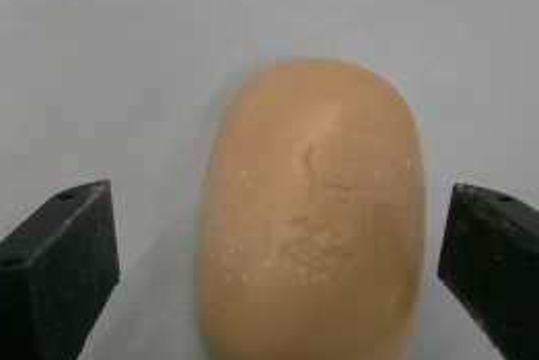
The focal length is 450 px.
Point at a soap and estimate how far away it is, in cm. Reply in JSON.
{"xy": [309, 249], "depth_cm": 10.5}
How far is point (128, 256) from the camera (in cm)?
13.0
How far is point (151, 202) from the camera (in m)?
0.133
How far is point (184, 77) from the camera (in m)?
0.141
